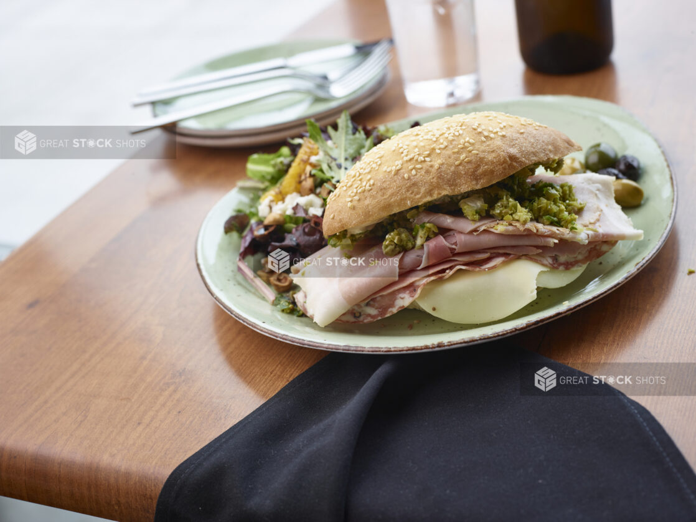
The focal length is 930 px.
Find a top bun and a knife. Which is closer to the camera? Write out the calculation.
Top bun: pixel (440, 164), depth ≈ 49.3 cm
Knife: pixel (263, 66), depth ≈ 75.7 cm
Depths: 49.3 < 75.7
Closer: top bun
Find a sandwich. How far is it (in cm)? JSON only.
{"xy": [458, 223], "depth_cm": 49.1}
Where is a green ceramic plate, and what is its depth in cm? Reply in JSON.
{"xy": [426, 326], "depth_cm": 49.5}
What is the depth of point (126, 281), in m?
0.604
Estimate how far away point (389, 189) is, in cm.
49.6
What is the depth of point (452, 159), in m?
0.494
